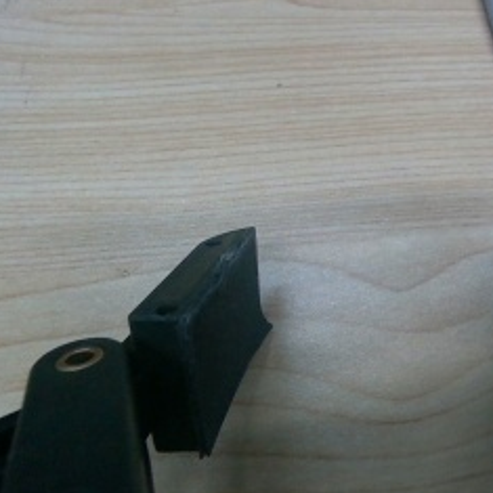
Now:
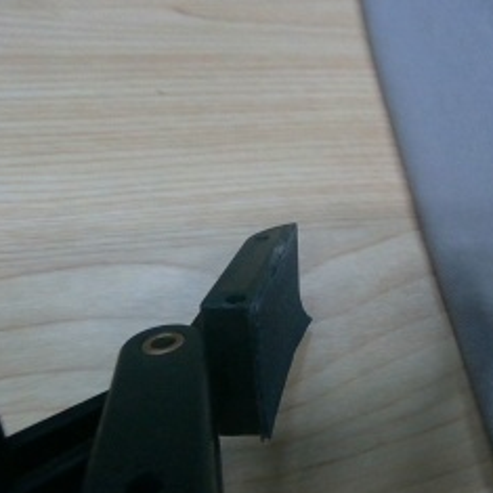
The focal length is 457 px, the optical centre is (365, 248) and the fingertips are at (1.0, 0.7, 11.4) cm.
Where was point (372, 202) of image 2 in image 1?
out of view
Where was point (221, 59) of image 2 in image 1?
[337, 49]
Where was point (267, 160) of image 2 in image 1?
[391, 153]
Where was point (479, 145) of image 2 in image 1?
out of view
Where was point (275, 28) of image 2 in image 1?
[390, 14]
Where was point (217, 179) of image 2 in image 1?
[341, 173]
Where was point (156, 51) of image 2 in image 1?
[273, 43]
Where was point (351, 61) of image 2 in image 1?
[472, 47]
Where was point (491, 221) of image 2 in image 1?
out of view
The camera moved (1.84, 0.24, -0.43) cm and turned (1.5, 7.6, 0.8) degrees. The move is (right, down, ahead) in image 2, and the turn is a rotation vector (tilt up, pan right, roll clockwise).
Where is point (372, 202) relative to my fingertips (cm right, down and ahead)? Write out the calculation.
In image 1: out of view, so can't triangulate
Depth ≈ 12.9 cm
Right of the camera = (x − centre x) × depth ÷ focal length = (372 − 365) × 12.9 ÷ 457 = 0.2 cm
Down from the camera = (y − centre y) × depth ÷ focal length = (202 − 248) × 12.9 ÷ 457 = -1.3 cm
Offset = (right, down, depth) − fingertips = (0.2, -1.3, 12.9) − (1.0, 0.7, 11.4) = (-0.8, -2.0, 1.5) cm
Would the fingertips close on that exact spot? no
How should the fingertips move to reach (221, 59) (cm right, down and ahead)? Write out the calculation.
In image 1: (337, 49)
Lens distortion: small
With the camera's turn undone = (337, 49) rotated by (-1.5, -7.6, -0.8) degrees = (273, 61)
Shift in x = 273 − 221 = 52 px
Pixels from centre = 273 − 365 = -92 px
Depth = (focal length × move right − pixels from centre × move ahead) ÷ shift = (457 × 1.84 − (-92) × (-0.43)) ÷ 52 = (840.88 − 39.56) ÷ 52 = 801.32 ÷ 52 = 15.4 cm
Right of the camera = (x − centre x) × depth ÷ focal length = (221 − 365) × 15.4 ÷ 457 = -4.9 cm
Down from the camera = (y − centre y) × depth ÷ focal length = (59 − 248) × 15.4 ÷ 457 = -6.4 cm
Offset = (right, down, depth) − fingertips = (-4.9, -6.4, 15.4) − (1.0, 0.7, 11.4) = (-5.9, -7.1, 4.0) cm
Would the fingertips close on that exact spot? no
